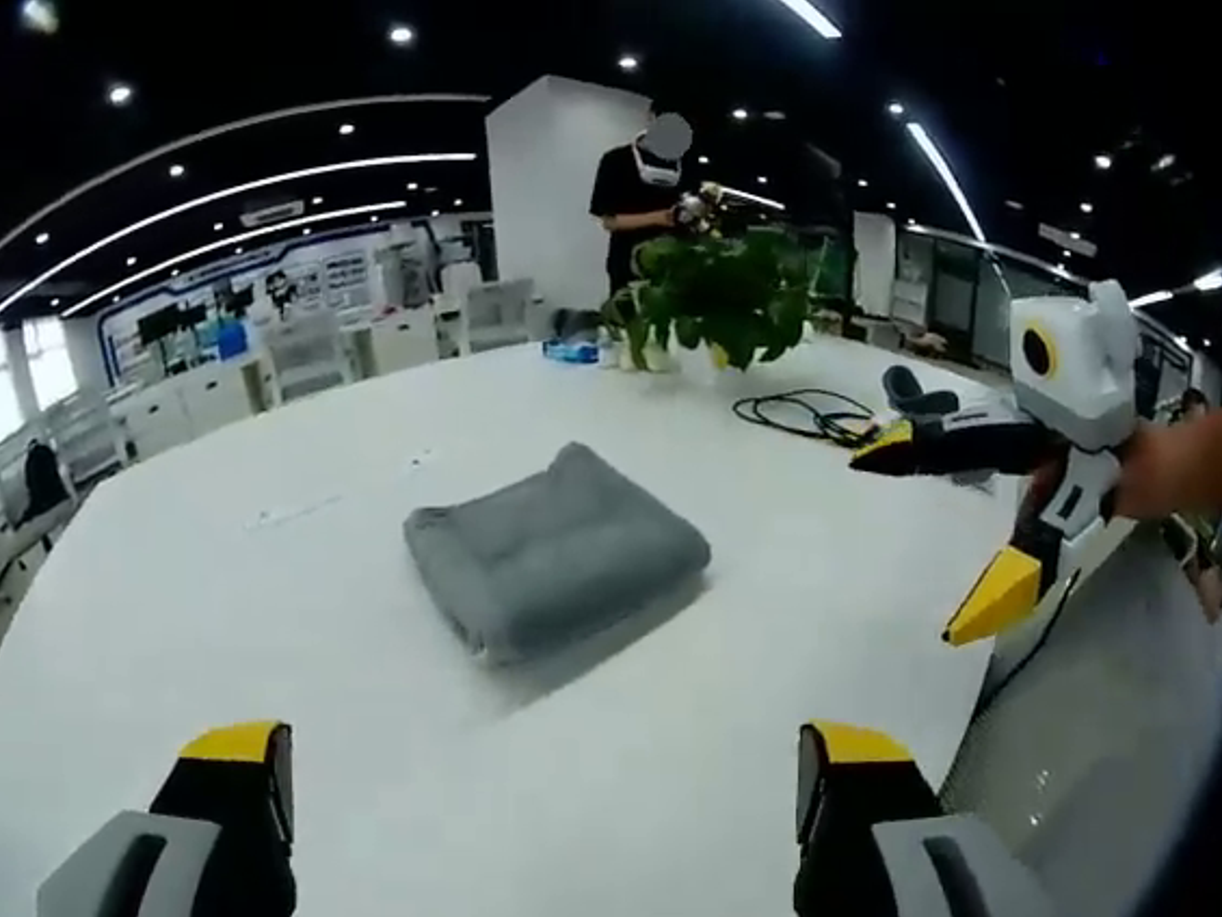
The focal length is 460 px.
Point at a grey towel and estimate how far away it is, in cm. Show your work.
Location: (554, 552)
Edges: (433, 603), (661, 503)
Size in pixels = √((661 - 433)² + (603 - 503)²) = 249 px
True size ≈ 18.6 cm
Depth = focal length × true size / size in pixels = 460 × 18.6 / 249 = 34.4 cm
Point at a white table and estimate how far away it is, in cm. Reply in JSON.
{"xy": [427, 820], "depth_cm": 18.7}
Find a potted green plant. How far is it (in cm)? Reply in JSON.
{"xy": [723, 293], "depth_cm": 63.0}
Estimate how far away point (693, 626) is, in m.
0.301
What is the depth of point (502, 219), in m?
2.742
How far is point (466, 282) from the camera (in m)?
2.757
